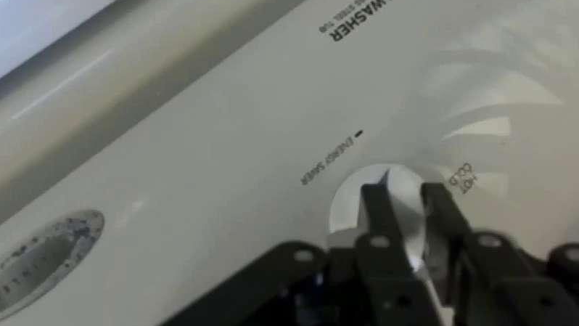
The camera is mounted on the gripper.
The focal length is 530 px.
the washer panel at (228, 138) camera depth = 7 inches.
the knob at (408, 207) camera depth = 7 inches.
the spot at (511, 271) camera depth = 4 inches.
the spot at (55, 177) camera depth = 8 inches.
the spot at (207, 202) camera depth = 7 inches.
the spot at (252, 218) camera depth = 7 inches.
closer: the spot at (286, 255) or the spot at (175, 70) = The spot at (286, 255).
